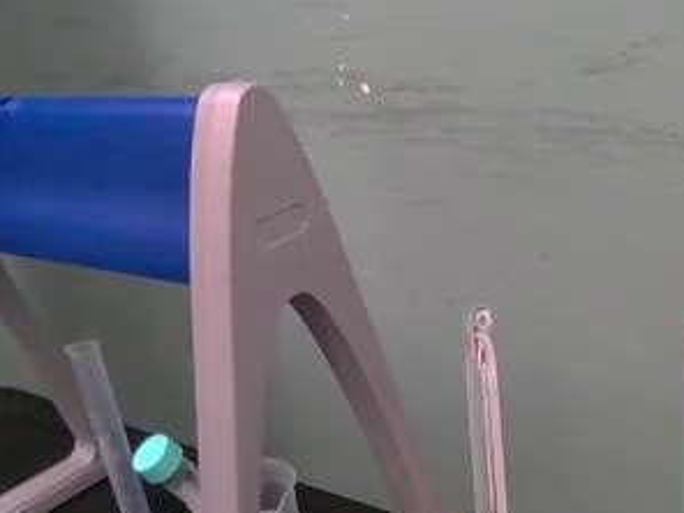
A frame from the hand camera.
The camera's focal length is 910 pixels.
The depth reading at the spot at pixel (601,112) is 643 mm.
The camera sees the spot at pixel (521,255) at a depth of 732 mm.
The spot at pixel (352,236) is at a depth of 855 mm.
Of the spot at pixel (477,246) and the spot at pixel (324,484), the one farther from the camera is the spot at pixel (324,484).
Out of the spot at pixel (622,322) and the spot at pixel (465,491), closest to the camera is the spot at pixel (622,322).
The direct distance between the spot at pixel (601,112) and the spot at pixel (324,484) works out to 526 mm.
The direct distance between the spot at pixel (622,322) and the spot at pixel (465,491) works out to 271 mm.
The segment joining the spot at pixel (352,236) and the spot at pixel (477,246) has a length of 140 mm.
